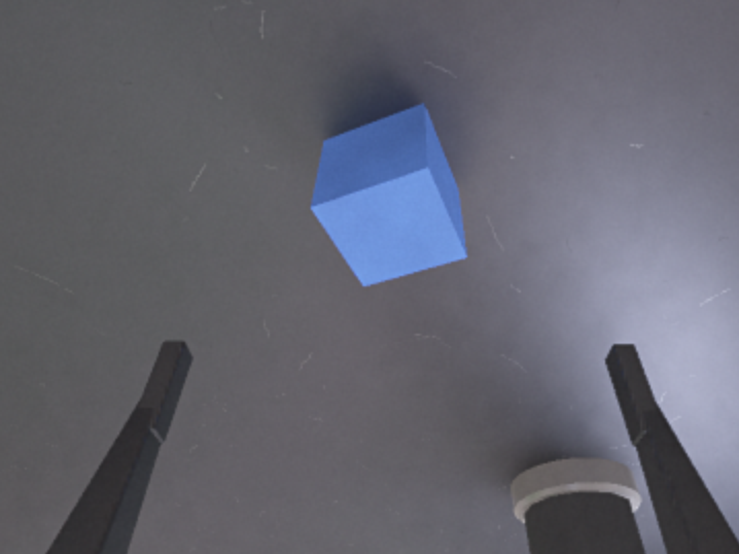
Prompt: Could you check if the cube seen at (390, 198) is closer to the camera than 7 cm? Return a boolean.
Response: False

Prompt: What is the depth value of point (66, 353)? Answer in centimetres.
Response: Approximately 27.5 cm.

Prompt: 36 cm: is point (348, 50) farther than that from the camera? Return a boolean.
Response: False

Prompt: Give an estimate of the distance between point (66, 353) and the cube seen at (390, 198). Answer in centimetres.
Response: I get 21.4 cm.

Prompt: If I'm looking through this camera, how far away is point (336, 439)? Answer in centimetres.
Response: It's 33.4 cm away.

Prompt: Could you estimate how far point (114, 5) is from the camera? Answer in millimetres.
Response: I'd say 149 mm.

